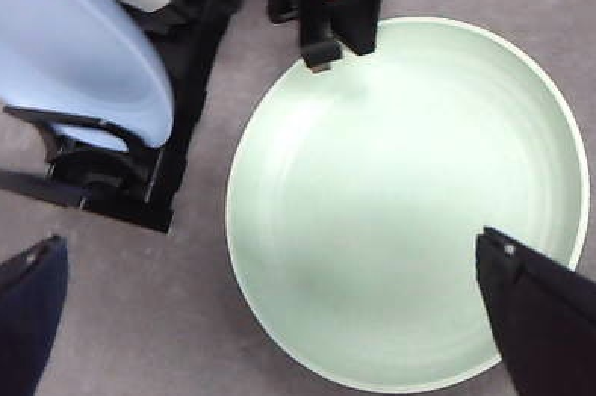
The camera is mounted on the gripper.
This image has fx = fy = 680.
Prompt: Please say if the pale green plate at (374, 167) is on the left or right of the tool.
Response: right

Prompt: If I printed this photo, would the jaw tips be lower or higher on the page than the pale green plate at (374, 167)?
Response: lower

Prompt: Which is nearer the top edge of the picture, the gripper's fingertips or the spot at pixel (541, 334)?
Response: the gripper's fingertips

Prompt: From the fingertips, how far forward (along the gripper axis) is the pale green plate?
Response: 24 centimetres

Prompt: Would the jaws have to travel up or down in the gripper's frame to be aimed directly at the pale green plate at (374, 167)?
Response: down

